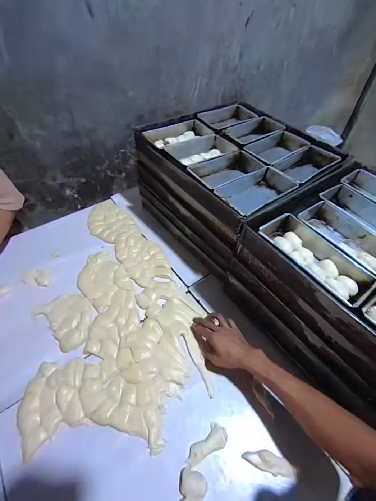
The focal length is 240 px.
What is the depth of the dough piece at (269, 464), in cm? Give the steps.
Edge pixels: (242, 453), (297, 476)
True span ≈ 11.0 cm
Span in pixels = √((297 - 242)² + (476 - 453)²) = 60 px
Depth = focal length × true span / span in pixels = 240 × 11.0 / 60 = 44.0 cm
